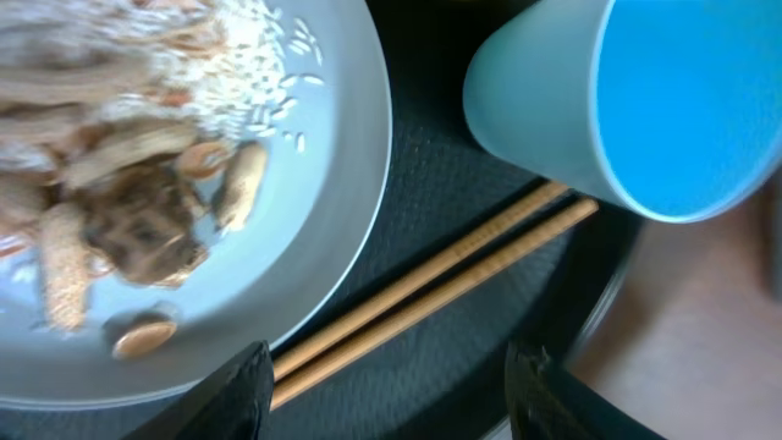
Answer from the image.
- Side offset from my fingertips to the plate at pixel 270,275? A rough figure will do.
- Left 0.05 metres.
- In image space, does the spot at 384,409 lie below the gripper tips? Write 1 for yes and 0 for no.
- 1.
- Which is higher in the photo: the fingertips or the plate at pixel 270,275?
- The plate at pixel 270,275.
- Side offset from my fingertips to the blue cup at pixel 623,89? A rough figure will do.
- Right 0.08 metres.
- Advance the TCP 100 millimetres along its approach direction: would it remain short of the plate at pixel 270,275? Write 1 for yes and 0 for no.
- 0
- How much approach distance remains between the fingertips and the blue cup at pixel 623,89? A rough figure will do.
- 0.08 metres.
